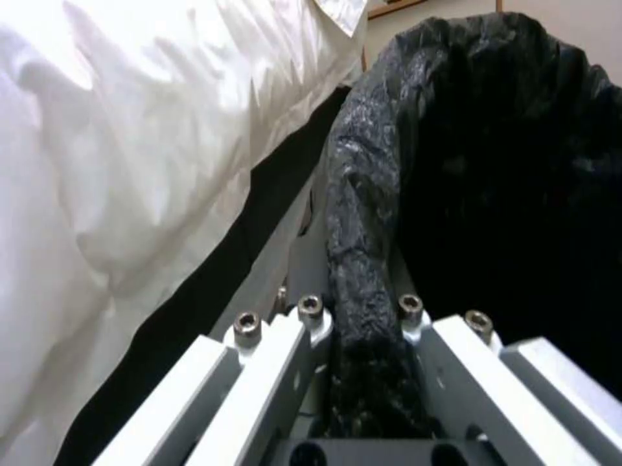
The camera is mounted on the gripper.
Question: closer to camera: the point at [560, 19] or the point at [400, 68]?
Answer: the point at [400, 68]

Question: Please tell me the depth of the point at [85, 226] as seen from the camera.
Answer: roughly 0.234 m

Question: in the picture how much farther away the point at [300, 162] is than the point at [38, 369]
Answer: roughly 0.499 m

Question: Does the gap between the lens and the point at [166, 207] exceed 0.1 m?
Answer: yes

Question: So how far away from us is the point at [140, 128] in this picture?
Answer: roughly 0.272 m

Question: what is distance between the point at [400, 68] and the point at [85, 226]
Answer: roughly 0.234 m

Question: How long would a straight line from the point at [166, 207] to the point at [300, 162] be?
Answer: roughly 0.438 m

